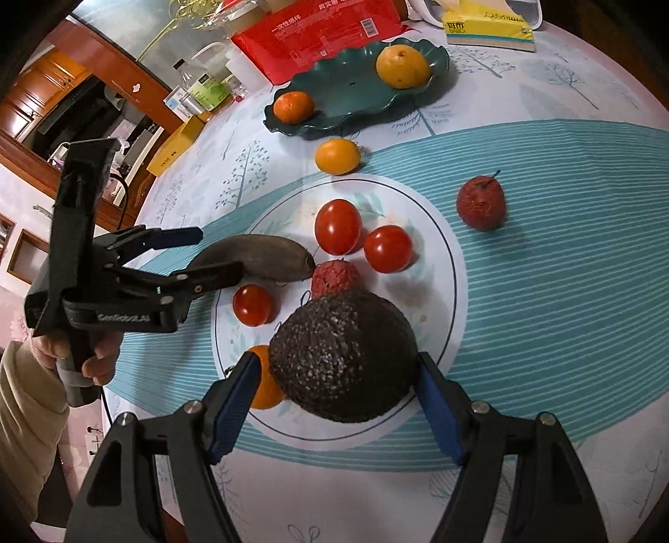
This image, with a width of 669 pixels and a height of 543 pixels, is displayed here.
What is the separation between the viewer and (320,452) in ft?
0.428

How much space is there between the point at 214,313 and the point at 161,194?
43.0 centimetres

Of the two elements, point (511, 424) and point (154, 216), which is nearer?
point (511, 424)

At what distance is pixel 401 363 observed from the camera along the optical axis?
96 mm

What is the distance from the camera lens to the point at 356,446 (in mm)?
123

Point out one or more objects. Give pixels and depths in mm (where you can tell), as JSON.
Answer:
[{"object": "yellow-orange citrus", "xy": [338, 156], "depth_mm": 176}, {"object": "dark avocado", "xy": [345, 355], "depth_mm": 90}, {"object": "green wavy dish", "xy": [347, 105], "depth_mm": 229}, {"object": "yellow fruit", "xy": [402, 67]}, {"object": "small orange", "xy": [264, 384]}, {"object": "tangerine", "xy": [293, 107], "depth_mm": 227}]

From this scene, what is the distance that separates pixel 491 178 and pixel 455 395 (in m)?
0.112

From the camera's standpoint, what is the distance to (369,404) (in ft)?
0.303

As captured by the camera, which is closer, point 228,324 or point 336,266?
point 336,266

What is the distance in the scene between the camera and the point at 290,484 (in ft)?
0.424

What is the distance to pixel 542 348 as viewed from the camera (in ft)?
0.317

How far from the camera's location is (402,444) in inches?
4.47

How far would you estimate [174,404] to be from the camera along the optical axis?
0.667ft

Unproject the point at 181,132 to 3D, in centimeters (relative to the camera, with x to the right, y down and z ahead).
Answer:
(-37.0, -37.3, 44.6)

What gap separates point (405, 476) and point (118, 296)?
0.194 m

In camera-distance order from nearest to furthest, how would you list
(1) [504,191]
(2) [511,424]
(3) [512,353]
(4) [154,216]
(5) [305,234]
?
(2) [511,424] → (3) [512,353] → (1) [504,191] → (5) [305,234] → (4) [154,216]

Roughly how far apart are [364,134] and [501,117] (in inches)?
5.03

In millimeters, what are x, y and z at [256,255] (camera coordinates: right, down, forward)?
(-54, -22, 169)
